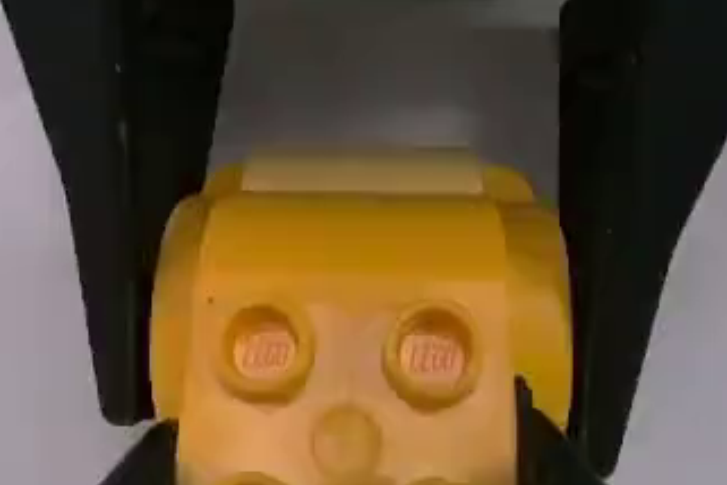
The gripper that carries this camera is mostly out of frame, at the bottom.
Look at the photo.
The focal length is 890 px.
- fingertips to the curved yellow plastic block located at (352, 307) (centimetres): 2
